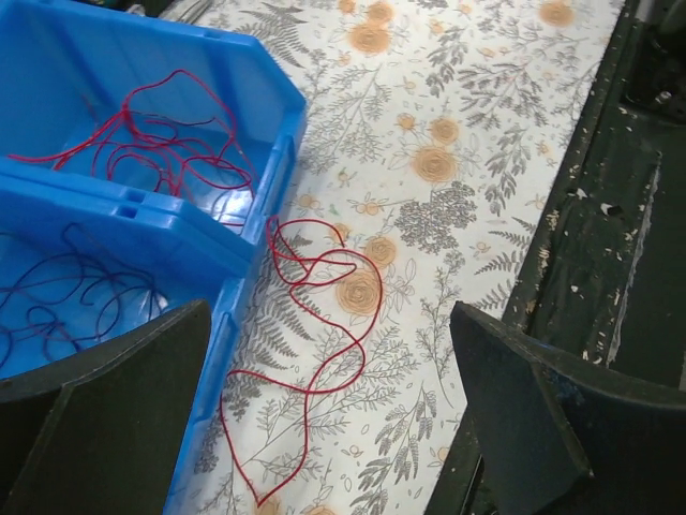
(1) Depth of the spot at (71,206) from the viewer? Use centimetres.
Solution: About 25.2 centimetres from the camera.
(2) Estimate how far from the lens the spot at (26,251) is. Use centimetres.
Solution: I'd say 34.7 centimetres.
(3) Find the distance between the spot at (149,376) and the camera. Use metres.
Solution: It's about 0.100 metres away.
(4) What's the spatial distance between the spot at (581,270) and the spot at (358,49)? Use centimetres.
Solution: Around 31.6 centimetres.
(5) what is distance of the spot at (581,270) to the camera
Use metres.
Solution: Depth: 0.367 metres.
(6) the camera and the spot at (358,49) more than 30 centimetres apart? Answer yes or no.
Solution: Yes.
